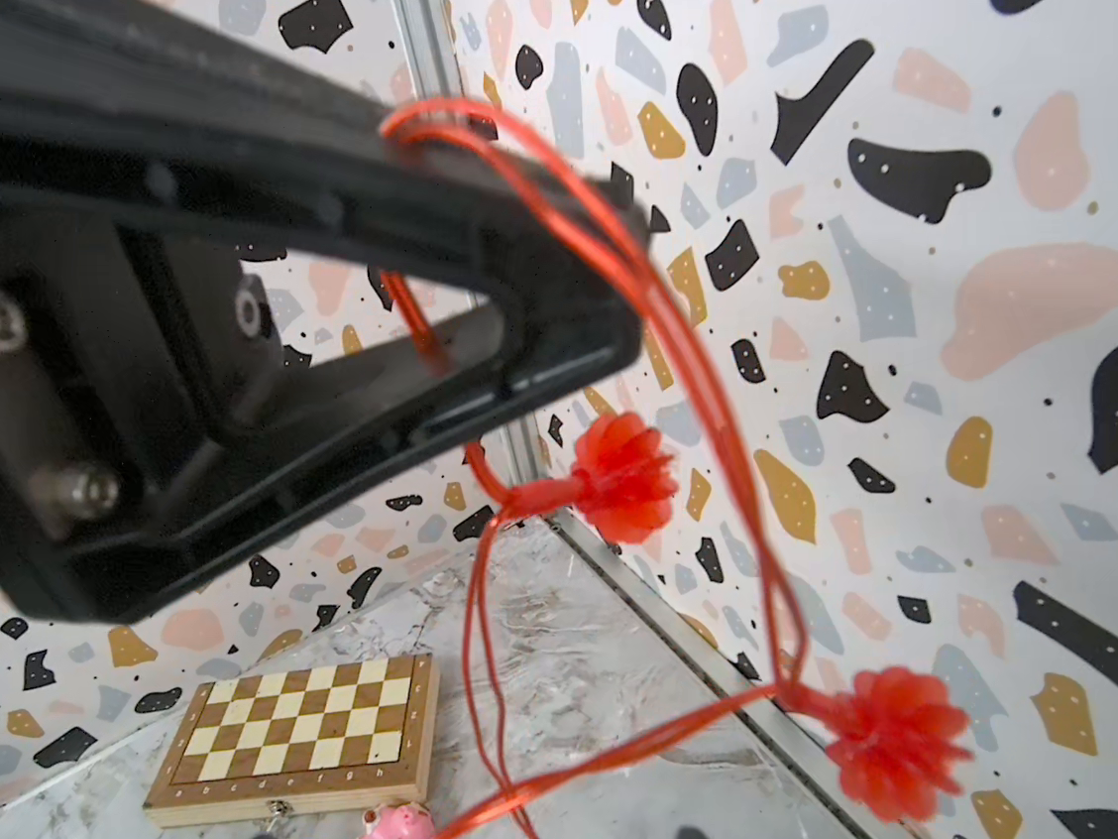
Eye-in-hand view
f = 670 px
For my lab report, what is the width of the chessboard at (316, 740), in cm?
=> 13 centimeters
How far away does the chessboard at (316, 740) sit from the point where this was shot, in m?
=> 0.56 meters
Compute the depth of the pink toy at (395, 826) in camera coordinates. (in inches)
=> 19 inches
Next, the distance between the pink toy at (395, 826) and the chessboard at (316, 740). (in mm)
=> 114 millimeters
